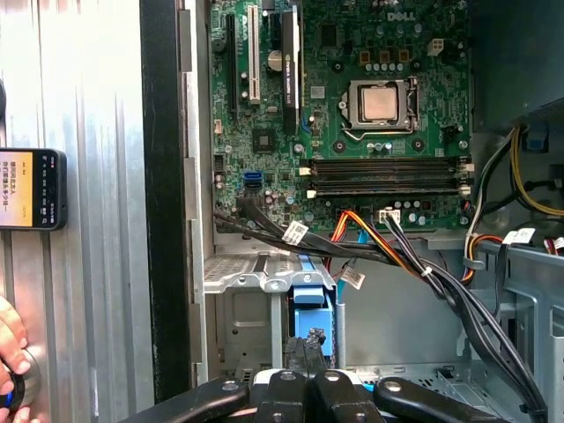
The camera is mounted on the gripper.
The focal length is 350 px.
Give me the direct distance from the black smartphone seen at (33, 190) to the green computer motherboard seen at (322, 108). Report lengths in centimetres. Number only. 28.8
